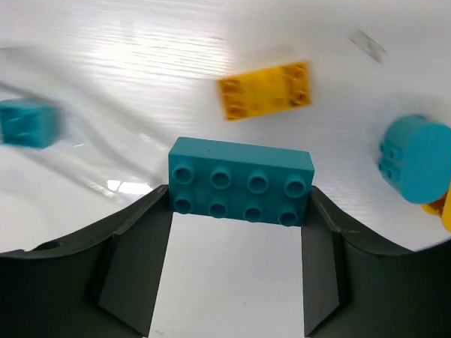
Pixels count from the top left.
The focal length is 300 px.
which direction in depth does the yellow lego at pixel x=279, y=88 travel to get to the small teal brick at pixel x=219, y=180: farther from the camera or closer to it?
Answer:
Closer.
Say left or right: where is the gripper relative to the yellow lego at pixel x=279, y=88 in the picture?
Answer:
Left.
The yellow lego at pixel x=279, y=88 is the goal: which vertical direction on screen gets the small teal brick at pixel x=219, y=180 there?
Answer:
Up.
